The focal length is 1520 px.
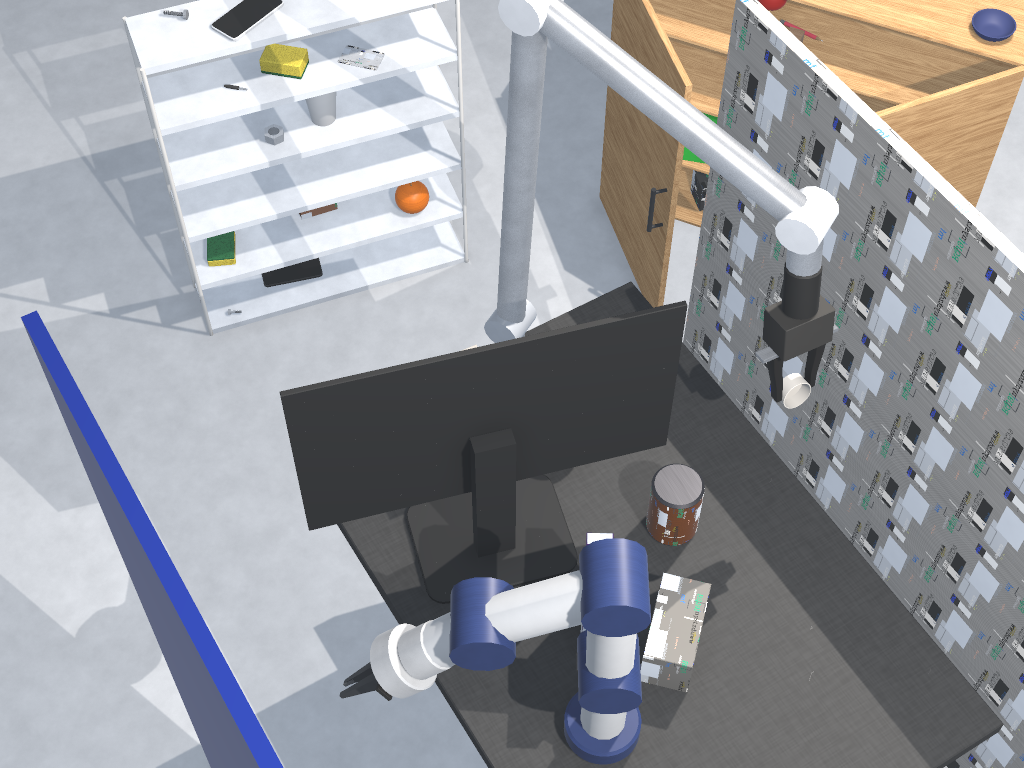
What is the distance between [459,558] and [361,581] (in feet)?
3.488

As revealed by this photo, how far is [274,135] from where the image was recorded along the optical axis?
3.199 meters

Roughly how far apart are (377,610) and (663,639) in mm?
1235

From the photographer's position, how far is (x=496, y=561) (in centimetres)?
214.6

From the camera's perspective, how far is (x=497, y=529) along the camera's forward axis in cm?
210.1

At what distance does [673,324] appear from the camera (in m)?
1.872

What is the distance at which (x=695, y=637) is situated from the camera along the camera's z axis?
6.570ft

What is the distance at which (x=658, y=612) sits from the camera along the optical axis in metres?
2.024

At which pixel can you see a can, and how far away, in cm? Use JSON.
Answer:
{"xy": [675, 504], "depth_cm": 208.5}

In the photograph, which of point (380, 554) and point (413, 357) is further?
point (413, 357)

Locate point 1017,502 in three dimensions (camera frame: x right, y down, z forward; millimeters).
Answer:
(672, 158, 2020)

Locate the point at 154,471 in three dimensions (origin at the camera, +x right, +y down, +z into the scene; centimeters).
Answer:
(-78.3, 19.2, 332.8)

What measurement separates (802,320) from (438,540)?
620mm

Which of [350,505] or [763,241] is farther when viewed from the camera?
[763,241]

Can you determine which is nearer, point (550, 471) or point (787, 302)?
point (787, 302)

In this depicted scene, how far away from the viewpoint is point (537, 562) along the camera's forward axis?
2.145 m

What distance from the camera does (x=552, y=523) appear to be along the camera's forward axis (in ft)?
7.160

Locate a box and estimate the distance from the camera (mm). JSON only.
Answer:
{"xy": [674, 632], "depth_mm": 2007}

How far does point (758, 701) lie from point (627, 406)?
436 mm
